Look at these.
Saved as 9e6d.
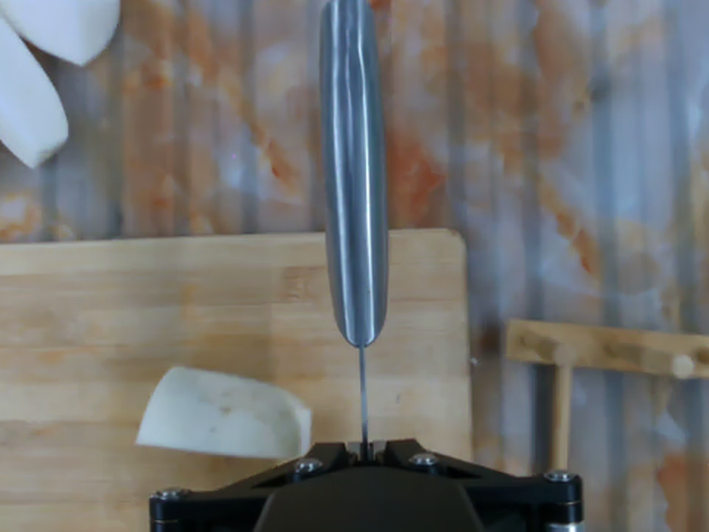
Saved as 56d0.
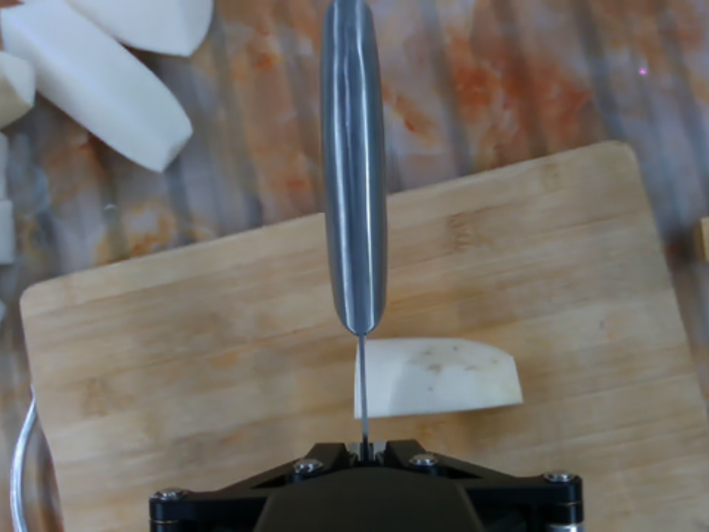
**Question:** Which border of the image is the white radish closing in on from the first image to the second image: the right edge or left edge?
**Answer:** Right edge.

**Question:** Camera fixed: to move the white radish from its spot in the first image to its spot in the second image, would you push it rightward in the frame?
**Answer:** Yes.

